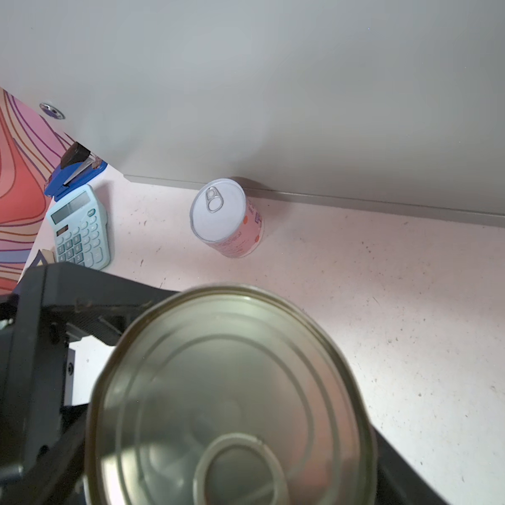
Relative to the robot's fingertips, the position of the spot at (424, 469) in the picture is lower.
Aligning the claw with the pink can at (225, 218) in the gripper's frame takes 0.8 cm right and 2.5 cm down.
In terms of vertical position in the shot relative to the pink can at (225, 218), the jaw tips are further down.
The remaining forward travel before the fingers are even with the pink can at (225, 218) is 24.0 cm.
